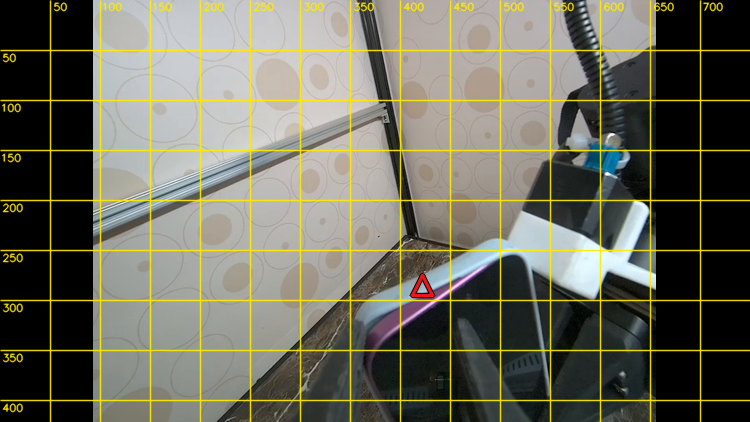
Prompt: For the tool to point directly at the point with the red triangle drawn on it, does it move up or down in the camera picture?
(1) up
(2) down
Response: (1) up

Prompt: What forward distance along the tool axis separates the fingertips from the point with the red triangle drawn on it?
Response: 0.3in

